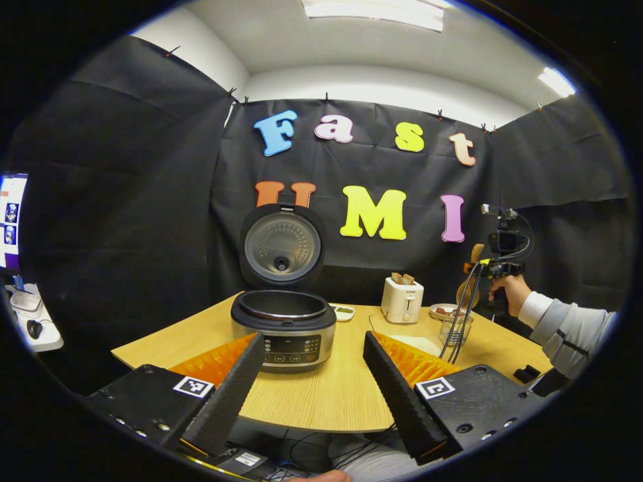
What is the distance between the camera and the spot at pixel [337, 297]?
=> 41.0 inches.
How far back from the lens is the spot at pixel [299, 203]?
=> 42.8 inches.
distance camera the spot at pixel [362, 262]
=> 41.7 inches.
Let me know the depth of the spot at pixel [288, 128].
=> 44.4 inches.
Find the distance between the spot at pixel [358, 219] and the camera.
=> 42.7 inches.
